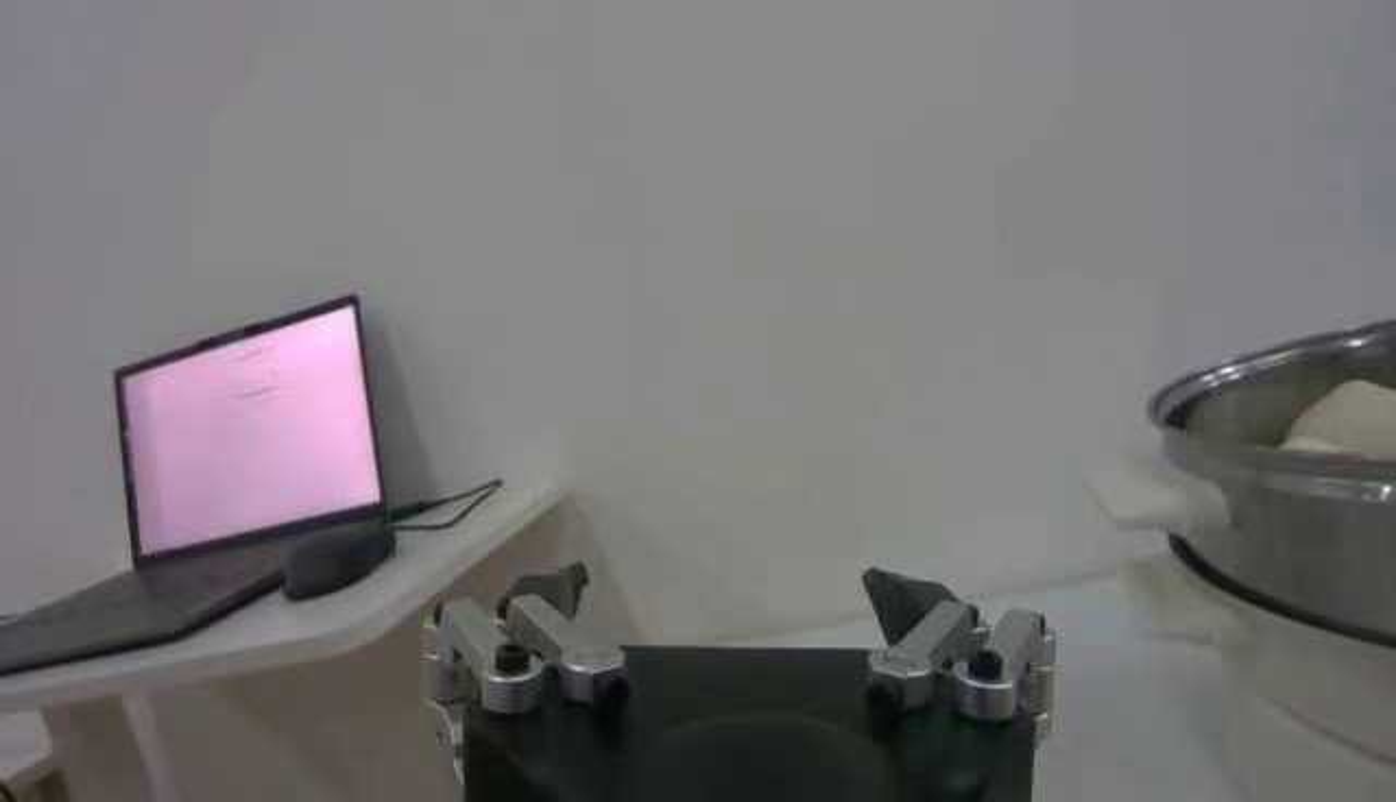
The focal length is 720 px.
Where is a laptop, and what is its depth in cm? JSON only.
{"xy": [245, 410], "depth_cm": 79.9}
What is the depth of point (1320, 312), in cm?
59.8
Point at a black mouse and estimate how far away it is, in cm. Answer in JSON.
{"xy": [337, 559], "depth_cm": 55.9}
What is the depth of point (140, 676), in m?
0.487
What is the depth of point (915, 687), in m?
0.156
